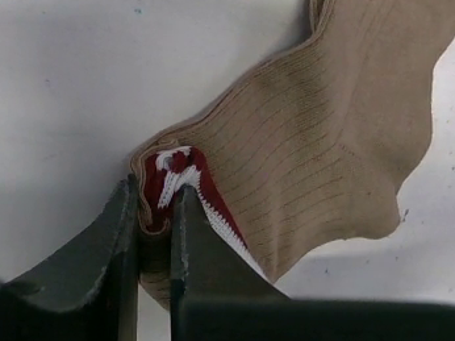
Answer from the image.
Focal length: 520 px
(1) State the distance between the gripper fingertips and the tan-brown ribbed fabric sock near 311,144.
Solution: Roughly 6.4 centimetres
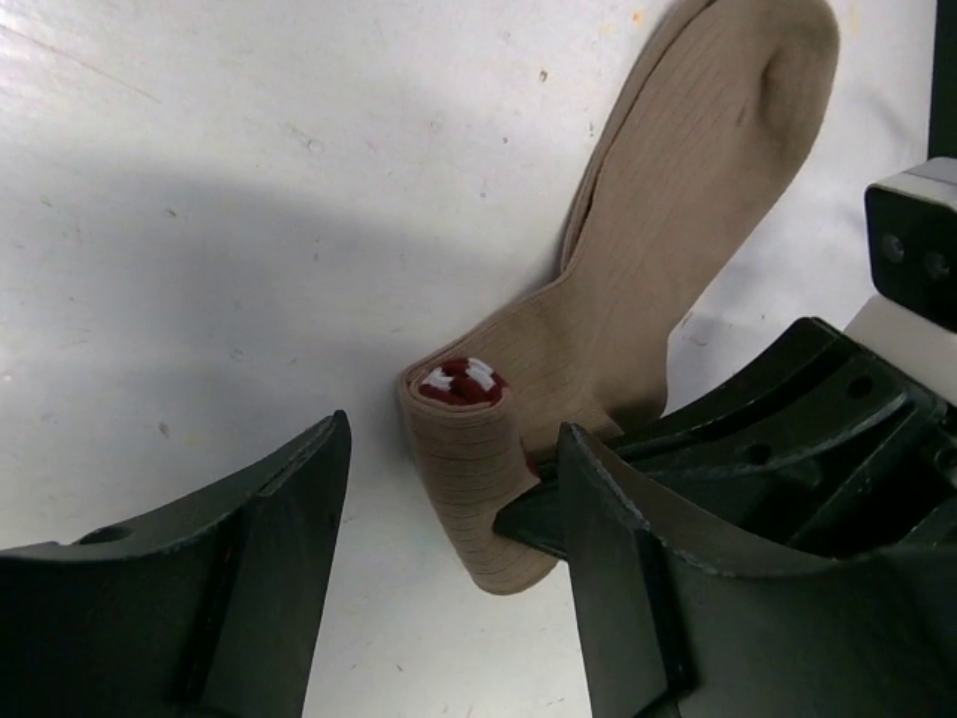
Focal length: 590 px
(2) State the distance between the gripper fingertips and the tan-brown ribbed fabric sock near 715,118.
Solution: Roughly 15.7 centimetres
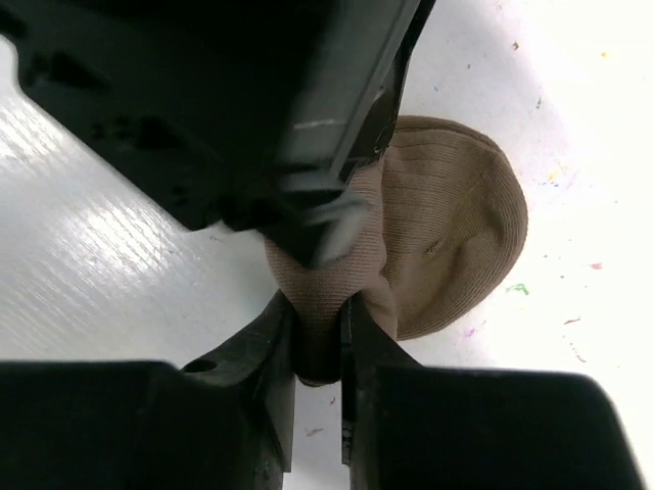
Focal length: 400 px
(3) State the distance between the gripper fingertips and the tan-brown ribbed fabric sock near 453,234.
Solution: Roughly 5.6 centimetres
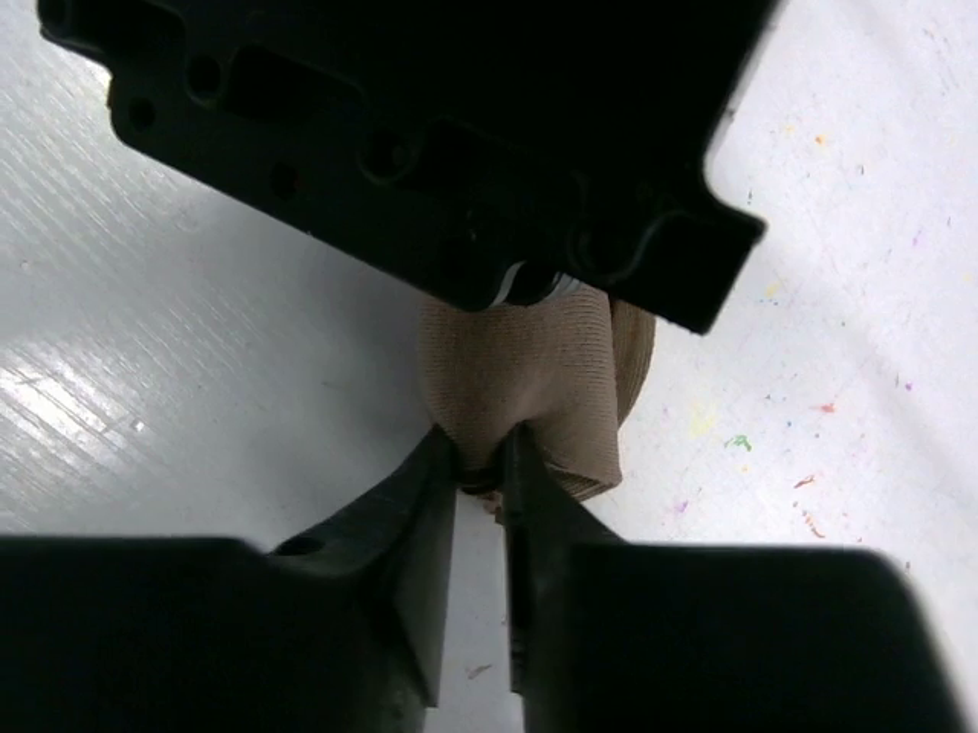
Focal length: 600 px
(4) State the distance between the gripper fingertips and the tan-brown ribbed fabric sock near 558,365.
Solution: Roughly 3.5 centimetres
